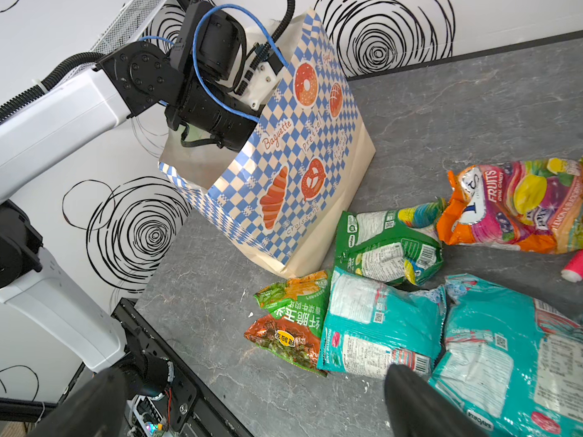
If the wrist camera were aimed at the multicoloured packet seen at (521, 203), which way should it pan to aim at the green packet seen at (385, 243), right or left?
left

Sweeping across the picture rightward, which of the multicoloured packet seen at (521, 203) or the green packet seen at (385, 243) gets touched last?
the multicoloured packet

If the gripper shifted slightly right, as seen from its camera, would its distance to the teal packet seen at (383, 324) become smaller or larger?
smaller

